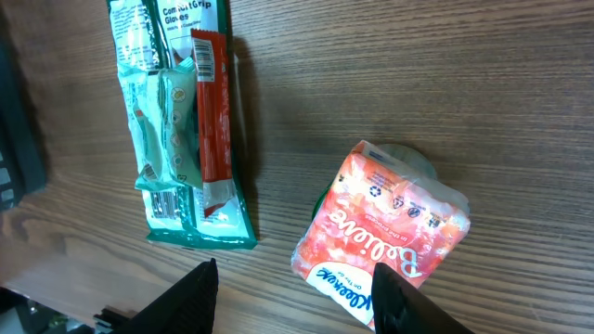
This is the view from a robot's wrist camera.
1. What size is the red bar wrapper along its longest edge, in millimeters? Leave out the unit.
148
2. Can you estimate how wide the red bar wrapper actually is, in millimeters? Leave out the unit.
25
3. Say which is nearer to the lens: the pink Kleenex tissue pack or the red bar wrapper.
pink Kleenex tissue pack
